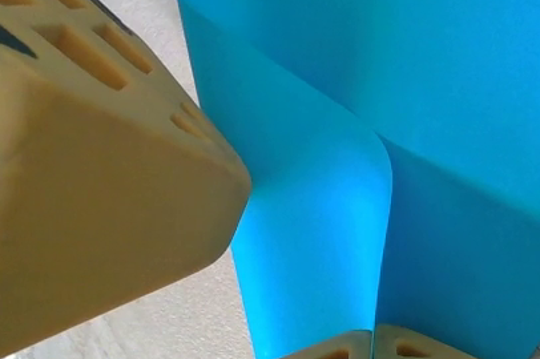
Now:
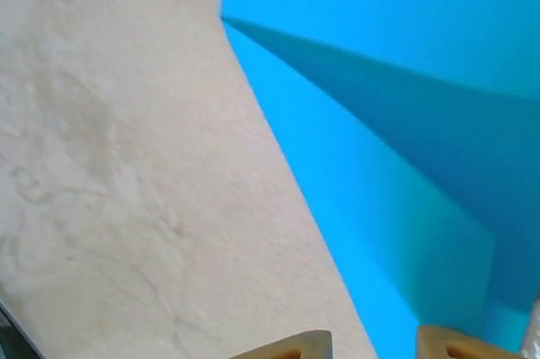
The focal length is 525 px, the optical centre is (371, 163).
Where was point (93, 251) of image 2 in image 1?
hidden
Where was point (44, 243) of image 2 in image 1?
out of view
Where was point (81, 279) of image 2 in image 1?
hidden
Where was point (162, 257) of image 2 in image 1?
hidden
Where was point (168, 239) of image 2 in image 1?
hidden
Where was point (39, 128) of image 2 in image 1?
hidden
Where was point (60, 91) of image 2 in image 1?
out of view
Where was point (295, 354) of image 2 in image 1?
on the gripper
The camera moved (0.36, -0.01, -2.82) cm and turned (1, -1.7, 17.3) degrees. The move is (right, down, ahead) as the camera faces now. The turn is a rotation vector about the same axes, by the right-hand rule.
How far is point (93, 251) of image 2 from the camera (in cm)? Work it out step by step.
Match in image 1: hidden, so can't triangulate
Estimated depth ≈ 24.3 cm
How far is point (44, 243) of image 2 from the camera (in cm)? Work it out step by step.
Match in image 1: out of view, so can't triangulate
Estimated depth ≈ 28.4 cm
